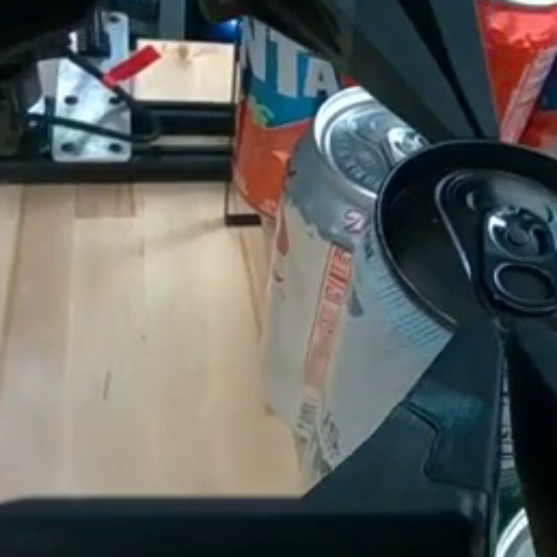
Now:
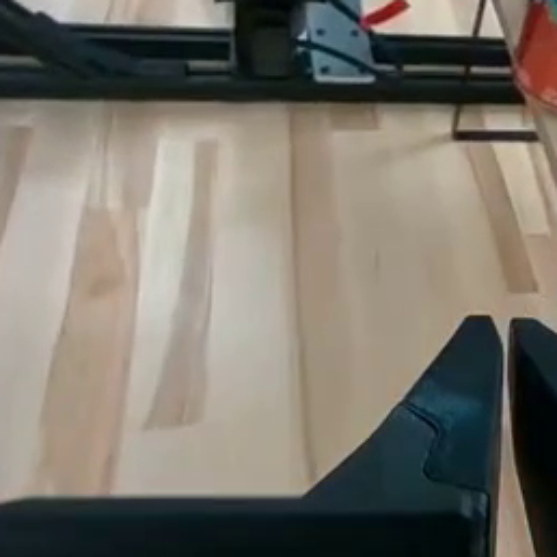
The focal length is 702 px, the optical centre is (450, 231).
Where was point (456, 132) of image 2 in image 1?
[228, 217]
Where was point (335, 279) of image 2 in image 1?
[47, 413]
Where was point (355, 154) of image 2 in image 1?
[99, 247]
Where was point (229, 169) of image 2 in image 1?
out of view
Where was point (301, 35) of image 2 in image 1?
[33, 107]
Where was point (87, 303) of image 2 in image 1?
out of view
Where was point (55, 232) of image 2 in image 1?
out of view
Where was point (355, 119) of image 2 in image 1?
[106, 204]
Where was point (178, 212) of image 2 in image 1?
out of view
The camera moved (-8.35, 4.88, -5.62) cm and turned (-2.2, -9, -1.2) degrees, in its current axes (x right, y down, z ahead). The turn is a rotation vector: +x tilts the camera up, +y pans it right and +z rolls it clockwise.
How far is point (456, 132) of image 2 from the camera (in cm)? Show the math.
Match in image 1: (228, 217)
Lens distortion: small
With the camera's turn undone = (228, 217) rotated by (2.2, 9, 1.2) degrees = (345, 188)
Disparity in x = 345 - 456 = -111 px
Pixels from centre = 345 - 450 = -105 px
Depth = (focal length * move right - pixels from centre * move ahead) / disparity = (702 * (-8.35) - (-105) * (-5.62)) / (-111) = (-5861.7 - 590.1) / (-111) = -6451.8 / (-111) = 58.1 cm
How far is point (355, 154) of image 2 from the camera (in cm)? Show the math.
Match in image 1: (99, 247)
Lens distortion: small
With the camera's turn undone = (99, 247) rotated by (2.2, 9, 1.2) degrees = (228, 214)
Disparity in x = 228 - 355 = -127 px
Pixels from centre = 228 - 450 = -222 px
Depth = (focal length * move right - pixels from centre * move ahead) / disparity = (702 * (-8.35) - (-222) * (-5.62)) / (-127) = (-5861.7 - 1247.64) / (-127) = -7109.34 / (-127) = 56.0 cm
